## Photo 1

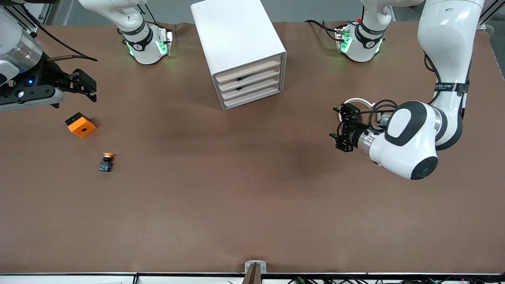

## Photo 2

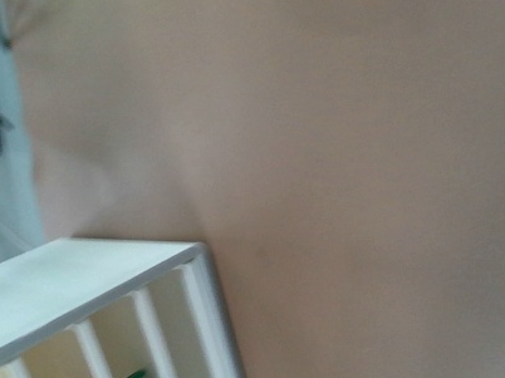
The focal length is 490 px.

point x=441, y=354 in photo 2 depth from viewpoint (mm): 365
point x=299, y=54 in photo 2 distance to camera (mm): 375
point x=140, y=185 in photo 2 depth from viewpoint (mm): 572
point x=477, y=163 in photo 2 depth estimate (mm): 311
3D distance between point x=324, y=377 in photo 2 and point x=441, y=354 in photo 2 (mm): 130
